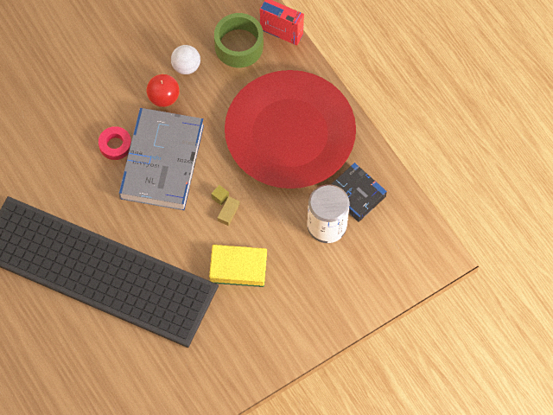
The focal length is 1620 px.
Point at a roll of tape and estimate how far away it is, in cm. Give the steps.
Position in the image: (111, 135)
Endpoints: (98, 143), (130, 143)
Apparent span = 130 - 98 = 32 px
Actual span ~ 6.1 cm
Distance from the camera = focal length * actual span / apparent span = 1620 * 6.1 / 32 = 308.8 cm
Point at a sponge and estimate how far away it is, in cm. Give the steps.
Position in the image: (238, 265)
Endpoints: (211, 263), (265, 267)
Apparent span = sqrt((265 - 211)**2 + (267 - 263)**2) = 54 px
Actual span ~ 9.9 cm
Distance from the camera = focal length * actual span / apparent span = 1620 * 9.9 / 54 = 297.0 cm
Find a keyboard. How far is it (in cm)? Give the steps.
Position in the image: (103, 272)
Endpoints: (85, 304), (112, 240)
Apparent span = sqrt((112 - 85)**2 + (304 - 240)**2) = 69 px
Actual span ~ 13.1 cm
Distance from the camera = focal length * actual span / apparent span = 1620 * 13.1 / 69 = 307.6 cm
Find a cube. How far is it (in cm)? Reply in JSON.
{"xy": [219, 194], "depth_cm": 301.9}
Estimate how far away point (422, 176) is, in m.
3.776
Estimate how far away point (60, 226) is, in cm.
299.8
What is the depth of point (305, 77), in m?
3.121
